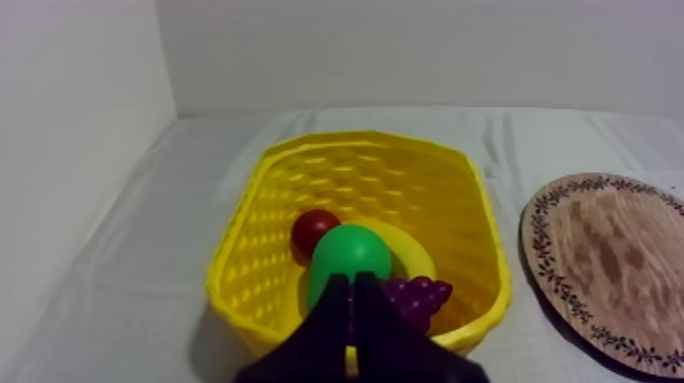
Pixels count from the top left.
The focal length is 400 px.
1. I'm trying to figure out if the point at <665, 100> or the point at <171, 213> is closer to the camera. Which?
point at <171, 213>
2. What's the range from the camera to the point at <106, 107>, in meters? Just the number.
0.514
3. What depth does the camera see the point at <545, 219> at, in meters? Just the number.
0.403
4. how far is the point at <171, 213> from the point at <106, 107> in real life
In meters, please. Just the number.
0.209
5. Which sits closer to the camera, the point at <125, 168> or the point at <144, 306>, in this frame?
point at <144, 306>
6. So how far away from us is the point at <224, 221> in this picture, in meters? Just the number.
0.461
7. What's the 3D distance the point at <665, 100> to the point at <125, 168>, in meters? Just the number.
1.035
